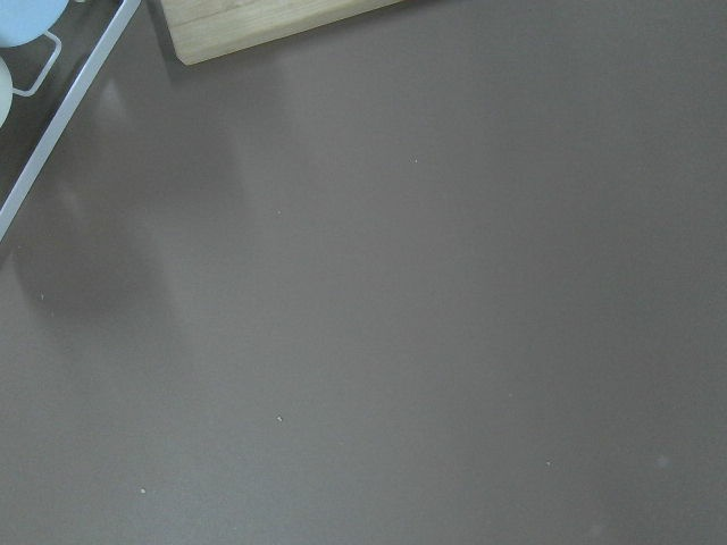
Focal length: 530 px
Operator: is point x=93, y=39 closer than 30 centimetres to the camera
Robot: no
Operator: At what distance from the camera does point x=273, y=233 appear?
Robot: 36.4 centimetres
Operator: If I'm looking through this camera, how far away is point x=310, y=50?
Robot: 36.0 centimetres
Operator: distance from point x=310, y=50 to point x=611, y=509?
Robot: 37.7 centimetres
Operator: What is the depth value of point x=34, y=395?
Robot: 37.1 centimetres
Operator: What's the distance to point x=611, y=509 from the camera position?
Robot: 36.3 centimetres
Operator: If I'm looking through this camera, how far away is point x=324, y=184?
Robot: 36.2 centimetres
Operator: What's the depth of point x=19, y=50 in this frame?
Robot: 35.1 centimetres
